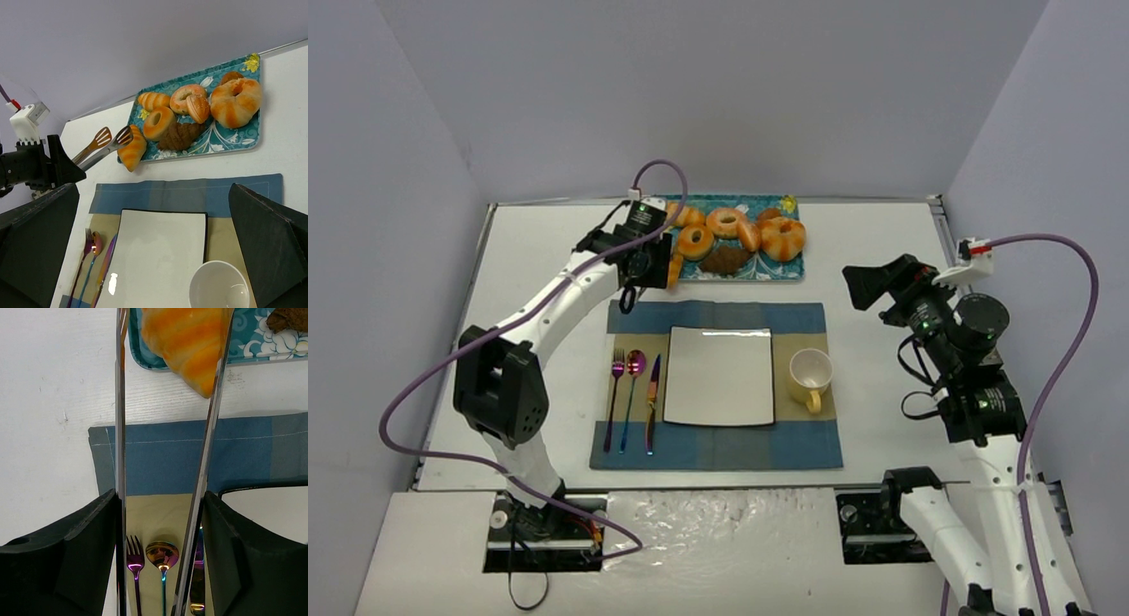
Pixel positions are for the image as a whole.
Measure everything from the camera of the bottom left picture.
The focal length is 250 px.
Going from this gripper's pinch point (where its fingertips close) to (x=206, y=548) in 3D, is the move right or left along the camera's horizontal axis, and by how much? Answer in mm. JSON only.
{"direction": "right", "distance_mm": 23}

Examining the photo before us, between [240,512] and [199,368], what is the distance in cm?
15.4

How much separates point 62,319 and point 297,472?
0.991 ft

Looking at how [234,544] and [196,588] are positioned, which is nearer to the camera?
[234,544]

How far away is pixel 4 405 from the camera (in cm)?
30.2

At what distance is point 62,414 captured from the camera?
0.293 m

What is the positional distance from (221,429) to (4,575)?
0.803ft

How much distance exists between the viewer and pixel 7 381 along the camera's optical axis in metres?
0.296

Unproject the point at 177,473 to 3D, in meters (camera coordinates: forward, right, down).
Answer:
(0.283, 0.027, 0.013)

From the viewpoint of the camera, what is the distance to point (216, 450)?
27.0cm

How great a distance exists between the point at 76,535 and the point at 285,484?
0.243 meters

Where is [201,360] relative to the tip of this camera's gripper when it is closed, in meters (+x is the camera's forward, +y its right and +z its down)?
(0.067, 0.037, -0.108)

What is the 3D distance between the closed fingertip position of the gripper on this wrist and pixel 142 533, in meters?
0.168

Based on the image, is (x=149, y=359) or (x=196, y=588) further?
(x=196, y=588)

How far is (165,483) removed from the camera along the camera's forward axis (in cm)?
28.8

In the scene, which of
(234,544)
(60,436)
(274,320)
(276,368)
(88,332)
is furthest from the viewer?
(60,436)

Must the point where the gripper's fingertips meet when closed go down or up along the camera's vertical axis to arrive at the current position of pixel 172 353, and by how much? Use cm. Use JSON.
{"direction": "up", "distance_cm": 11.4}

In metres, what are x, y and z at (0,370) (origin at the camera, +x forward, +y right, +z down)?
(0.295, -0.174, -0.104)

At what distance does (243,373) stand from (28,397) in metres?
0.241

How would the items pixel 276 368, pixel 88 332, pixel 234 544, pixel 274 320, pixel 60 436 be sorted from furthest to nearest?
pixel 60 436 > pixel 88 332 > pixel 276 368 > pixel 274 320 > pixel 234 544

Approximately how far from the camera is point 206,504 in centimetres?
12.4

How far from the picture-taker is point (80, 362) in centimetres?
28.0

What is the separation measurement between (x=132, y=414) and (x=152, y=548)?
152 mm

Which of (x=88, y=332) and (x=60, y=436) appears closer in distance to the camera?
(x=88, y=332)

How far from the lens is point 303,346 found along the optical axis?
9.51 inches

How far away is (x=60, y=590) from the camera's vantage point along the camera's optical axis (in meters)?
0.072

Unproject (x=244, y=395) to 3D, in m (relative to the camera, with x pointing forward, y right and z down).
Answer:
(0.260, 0.096, -0.070)
